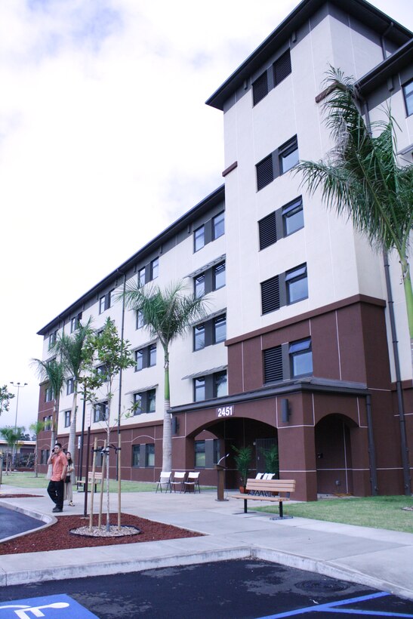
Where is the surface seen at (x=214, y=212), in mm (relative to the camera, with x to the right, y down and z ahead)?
(473, -5529, 32219)

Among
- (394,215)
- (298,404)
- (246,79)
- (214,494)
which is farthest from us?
(246,79)

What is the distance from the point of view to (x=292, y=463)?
57.4 ft

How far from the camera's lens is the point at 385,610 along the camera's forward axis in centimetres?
617

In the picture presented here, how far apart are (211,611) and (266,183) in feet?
72.4

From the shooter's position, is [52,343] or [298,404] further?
[52,343]

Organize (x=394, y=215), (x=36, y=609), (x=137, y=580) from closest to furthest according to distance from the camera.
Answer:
(x=36, y=609) → (x=137, y=580) → (x=394, y=215)

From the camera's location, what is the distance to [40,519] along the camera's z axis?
14352 mm

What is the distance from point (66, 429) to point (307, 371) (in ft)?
126

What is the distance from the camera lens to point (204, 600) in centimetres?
659

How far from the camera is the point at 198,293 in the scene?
107 feet

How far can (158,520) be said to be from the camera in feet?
42.3

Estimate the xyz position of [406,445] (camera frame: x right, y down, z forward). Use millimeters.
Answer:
(6845, 4663, 19344)

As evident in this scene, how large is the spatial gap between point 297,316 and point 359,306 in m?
3.32

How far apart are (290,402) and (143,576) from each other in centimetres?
1082

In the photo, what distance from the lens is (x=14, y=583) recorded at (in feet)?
23.4

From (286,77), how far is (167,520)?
20.6 metres

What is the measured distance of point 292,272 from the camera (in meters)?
23.7

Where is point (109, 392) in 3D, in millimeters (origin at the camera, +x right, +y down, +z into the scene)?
(-3548, 3039, 20594)

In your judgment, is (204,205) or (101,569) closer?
(101,569)

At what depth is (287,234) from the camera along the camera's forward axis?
79.7 feet

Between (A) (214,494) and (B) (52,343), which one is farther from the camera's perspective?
(B) (52,343)

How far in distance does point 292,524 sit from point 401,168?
9747 millimetres
